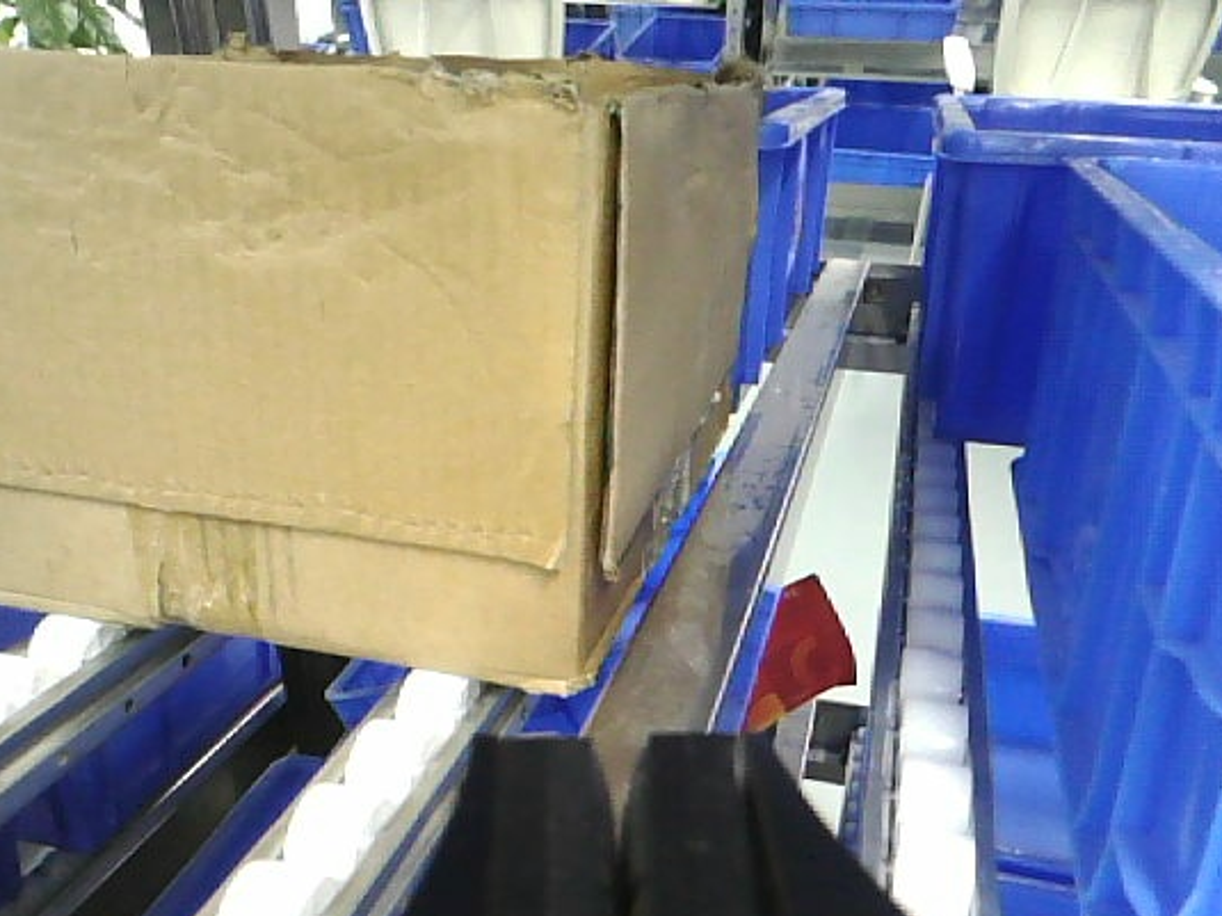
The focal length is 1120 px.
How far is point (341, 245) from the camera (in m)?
0.335
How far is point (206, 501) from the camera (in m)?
0.381
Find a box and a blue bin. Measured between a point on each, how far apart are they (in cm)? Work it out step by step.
Box: pixel (277, 320), depth ≈ 35.0 cm
Blue bin: pixel (1211, 574), depth ≈ 25.2 cm
Gap across the image ≈ 24.8 cm
Depth gap = 35.0 - 25.2 = 9.8 cm
Straight-line distance = √(gap across the image² + depth gap²) = √(24.8² + 9.8²) = 26.7 cm
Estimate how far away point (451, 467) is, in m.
0.358
